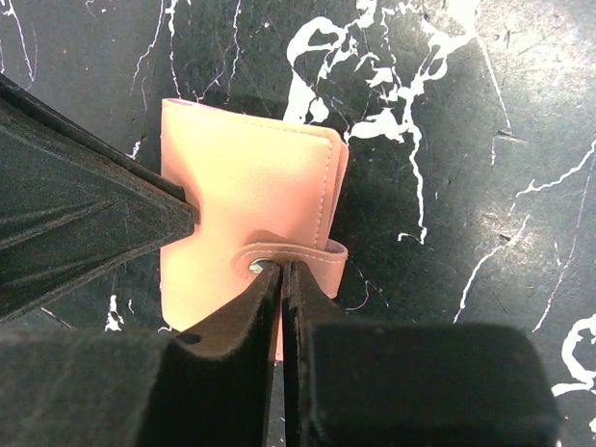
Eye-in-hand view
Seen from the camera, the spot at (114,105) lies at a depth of 6.7 inches.
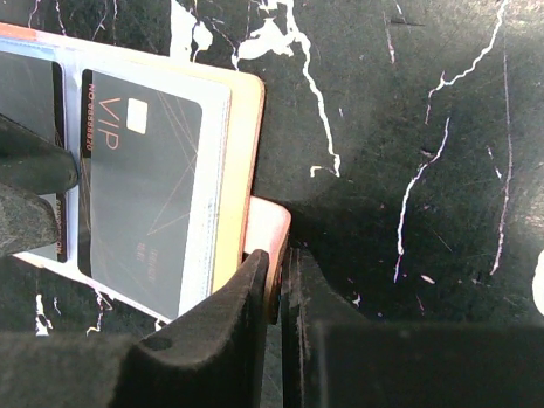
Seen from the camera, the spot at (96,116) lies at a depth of 7.0 inches.
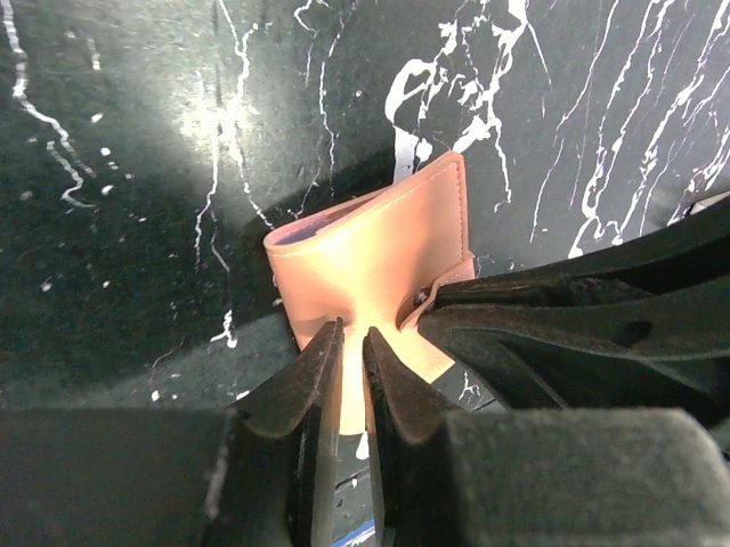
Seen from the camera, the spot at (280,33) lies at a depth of 4.4 inches.
